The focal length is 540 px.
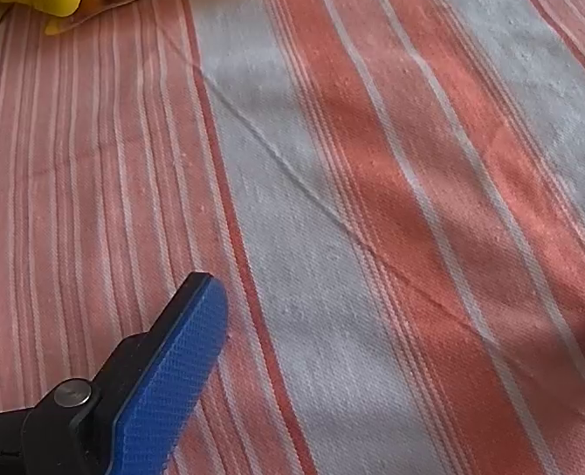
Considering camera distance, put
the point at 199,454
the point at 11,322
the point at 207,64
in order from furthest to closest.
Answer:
the point at 207,64
the point at 11,322
the point at 199,454

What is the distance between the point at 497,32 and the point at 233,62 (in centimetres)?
8.2

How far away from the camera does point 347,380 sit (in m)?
0.12

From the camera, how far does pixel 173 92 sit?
0.516ft

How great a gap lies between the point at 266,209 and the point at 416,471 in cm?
7.1

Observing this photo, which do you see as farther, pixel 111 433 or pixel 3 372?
pixel 3 372

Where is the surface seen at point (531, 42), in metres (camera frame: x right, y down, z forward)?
(0.070, -0.057, 0.141)

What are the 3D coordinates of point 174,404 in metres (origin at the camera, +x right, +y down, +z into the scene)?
(-0.023, 0.031, 0.096)

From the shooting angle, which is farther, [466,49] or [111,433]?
[466,49]

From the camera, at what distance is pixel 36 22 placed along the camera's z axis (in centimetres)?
19.1

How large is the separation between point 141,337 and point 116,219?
0.170 feet

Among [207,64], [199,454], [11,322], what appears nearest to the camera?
[199,454]

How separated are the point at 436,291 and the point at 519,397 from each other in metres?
0.03

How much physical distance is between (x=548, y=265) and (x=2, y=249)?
0.15 meters

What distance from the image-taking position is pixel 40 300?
0.452 ft

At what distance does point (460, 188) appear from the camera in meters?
0.13

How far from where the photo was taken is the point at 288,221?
0.13 metres

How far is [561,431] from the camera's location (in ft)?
0.33

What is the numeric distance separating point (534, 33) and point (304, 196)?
0.284 feet

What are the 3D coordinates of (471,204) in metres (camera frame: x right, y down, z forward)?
(0.043, -0.007, 0.125)

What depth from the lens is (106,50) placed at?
0.17 meters

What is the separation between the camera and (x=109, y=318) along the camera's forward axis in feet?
0.43

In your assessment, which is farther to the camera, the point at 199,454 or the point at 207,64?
the point at 207,64
